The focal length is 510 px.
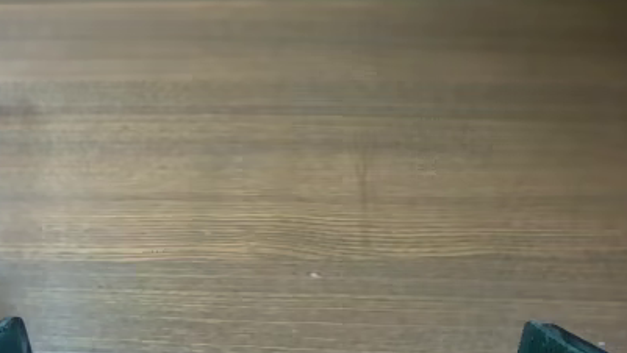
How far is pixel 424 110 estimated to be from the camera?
424 millimetres

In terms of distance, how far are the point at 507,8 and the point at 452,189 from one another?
0.33 meters

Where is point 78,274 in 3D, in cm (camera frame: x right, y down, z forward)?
(-13.7, 5.7, 29.0)

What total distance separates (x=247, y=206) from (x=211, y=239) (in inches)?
1.38

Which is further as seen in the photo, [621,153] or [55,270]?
[621,153]

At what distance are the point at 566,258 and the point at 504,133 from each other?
0.408ft

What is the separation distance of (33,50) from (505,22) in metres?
0.49

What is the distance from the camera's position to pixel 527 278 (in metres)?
0.30

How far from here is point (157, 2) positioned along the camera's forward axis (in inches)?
22.56

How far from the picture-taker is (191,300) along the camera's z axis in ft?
0.92

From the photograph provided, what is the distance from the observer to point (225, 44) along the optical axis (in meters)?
0.50

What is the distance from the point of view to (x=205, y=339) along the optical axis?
0.865 ft

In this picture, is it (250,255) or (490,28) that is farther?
(490,28)

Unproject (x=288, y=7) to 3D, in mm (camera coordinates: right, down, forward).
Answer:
(-29, -193, 569)

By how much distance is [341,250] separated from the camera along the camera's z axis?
12.25 inches

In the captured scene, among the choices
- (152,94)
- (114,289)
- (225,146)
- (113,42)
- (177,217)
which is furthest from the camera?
(113,42)

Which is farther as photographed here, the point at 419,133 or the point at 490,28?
the point at 490,28

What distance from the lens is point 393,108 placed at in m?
0.42

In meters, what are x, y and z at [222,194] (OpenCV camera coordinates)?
(-0.062, 0.012, 0.343)

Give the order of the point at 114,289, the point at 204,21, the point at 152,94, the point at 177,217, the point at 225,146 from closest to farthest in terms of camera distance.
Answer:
the point at 114,289, the point at 177,217, the point at 225,146, the point at 152,94, the point at 204,21

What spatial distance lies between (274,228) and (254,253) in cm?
2.3

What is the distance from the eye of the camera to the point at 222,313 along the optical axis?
275mm

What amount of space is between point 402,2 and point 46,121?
40.3 cm
